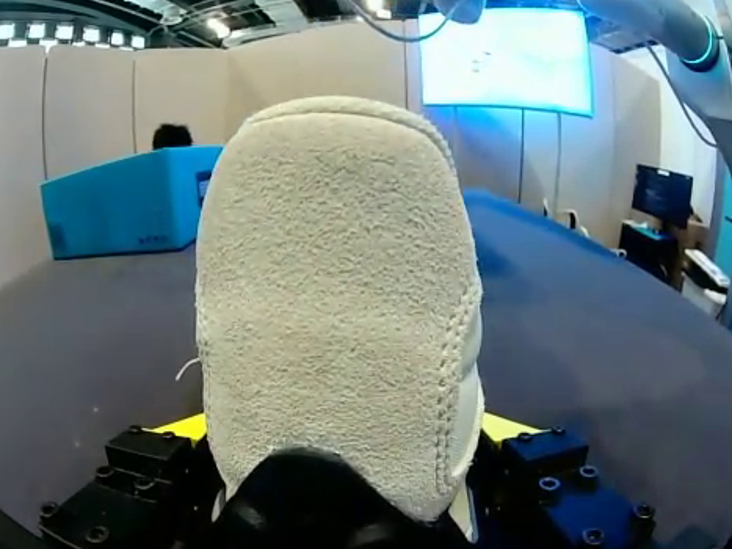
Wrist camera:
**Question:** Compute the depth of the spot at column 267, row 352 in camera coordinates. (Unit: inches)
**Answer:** 2.4 inches.

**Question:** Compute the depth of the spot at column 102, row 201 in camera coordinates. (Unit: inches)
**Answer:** 14.2 inches.

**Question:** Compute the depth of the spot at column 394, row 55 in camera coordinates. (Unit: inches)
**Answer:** 76.6 inches.

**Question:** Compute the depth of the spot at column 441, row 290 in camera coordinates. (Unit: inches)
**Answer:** 2.6 inches.

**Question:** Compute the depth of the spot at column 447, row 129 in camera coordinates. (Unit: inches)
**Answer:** 80.0 inches.

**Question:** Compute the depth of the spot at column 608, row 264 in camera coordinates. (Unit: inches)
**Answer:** 14.2 inches.

